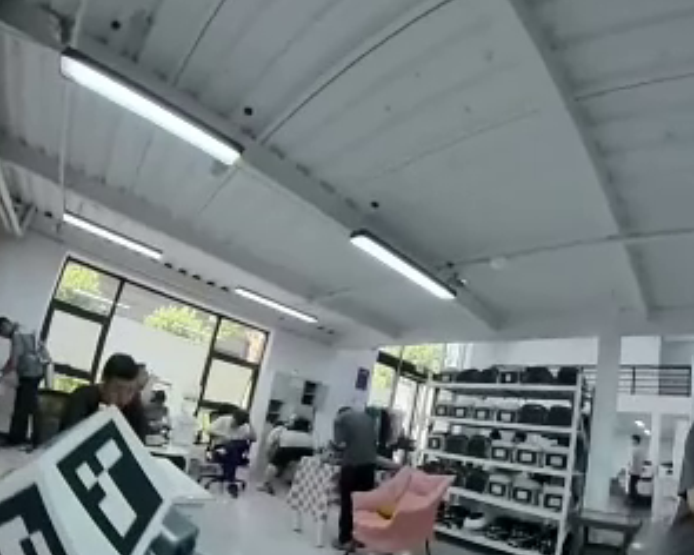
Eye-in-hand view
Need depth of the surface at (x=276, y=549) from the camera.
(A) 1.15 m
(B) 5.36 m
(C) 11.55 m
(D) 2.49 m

D

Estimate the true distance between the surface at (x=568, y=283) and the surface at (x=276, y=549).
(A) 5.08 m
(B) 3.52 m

B

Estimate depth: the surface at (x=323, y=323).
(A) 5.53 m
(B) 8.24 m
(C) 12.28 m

A

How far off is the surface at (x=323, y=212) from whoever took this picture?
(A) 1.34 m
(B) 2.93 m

B

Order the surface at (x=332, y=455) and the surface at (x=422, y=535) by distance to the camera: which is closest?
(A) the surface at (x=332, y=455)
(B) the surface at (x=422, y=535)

B

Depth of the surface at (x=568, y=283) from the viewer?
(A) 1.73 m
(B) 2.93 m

B

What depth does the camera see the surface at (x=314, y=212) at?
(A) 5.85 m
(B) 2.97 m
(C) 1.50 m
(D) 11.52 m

B

